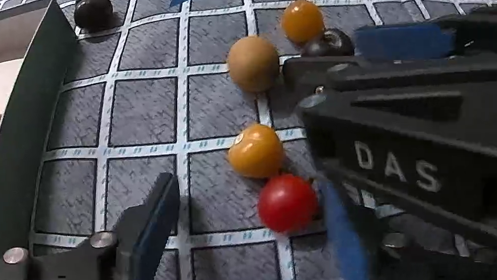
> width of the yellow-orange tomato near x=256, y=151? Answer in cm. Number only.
2.1
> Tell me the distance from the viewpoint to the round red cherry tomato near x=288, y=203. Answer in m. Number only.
0.106
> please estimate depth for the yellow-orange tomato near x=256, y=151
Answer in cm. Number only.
11.6
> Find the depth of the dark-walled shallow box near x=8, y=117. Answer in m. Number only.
0.112
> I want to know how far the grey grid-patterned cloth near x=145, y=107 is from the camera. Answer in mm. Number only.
150
